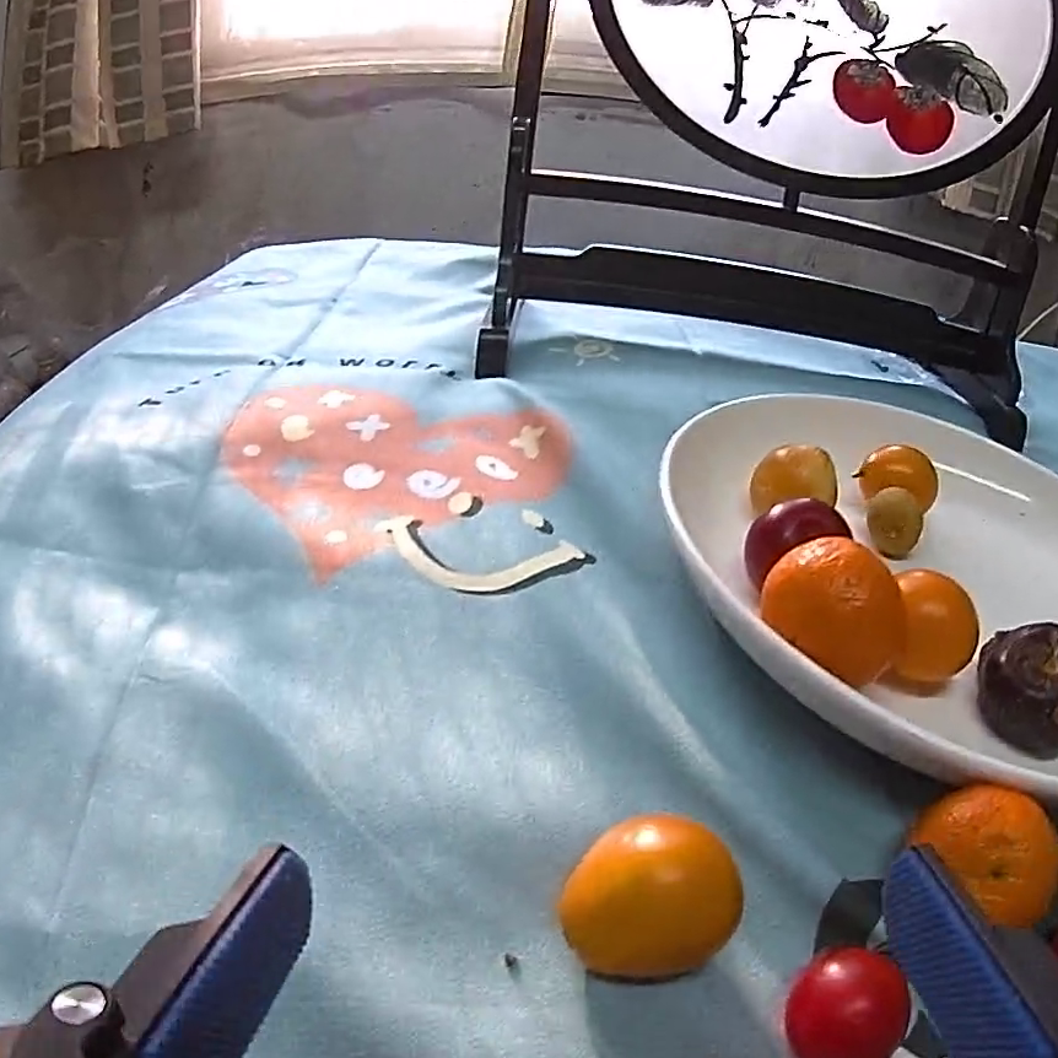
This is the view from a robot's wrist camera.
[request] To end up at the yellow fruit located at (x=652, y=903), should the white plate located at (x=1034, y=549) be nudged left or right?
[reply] left
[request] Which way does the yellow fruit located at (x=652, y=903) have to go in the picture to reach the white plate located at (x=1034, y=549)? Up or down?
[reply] up
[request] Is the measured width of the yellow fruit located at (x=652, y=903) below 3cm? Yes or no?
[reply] no
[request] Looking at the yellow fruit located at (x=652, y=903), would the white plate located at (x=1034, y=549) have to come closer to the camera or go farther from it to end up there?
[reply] closer
